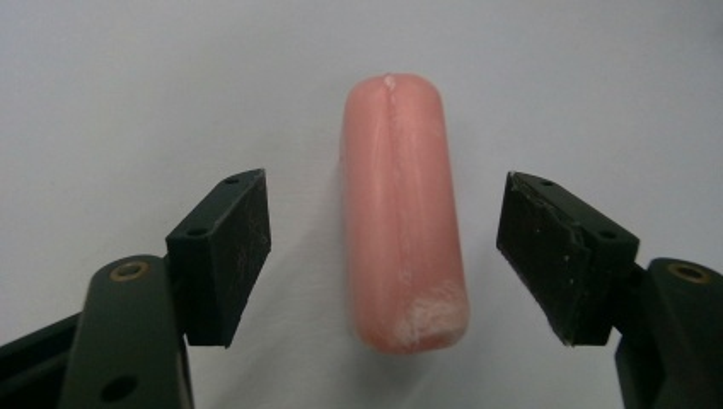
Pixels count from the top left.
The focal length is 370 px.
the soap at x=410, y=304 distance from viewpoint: 9.0 centimetres
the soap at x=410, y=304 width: 3.0 centimetres
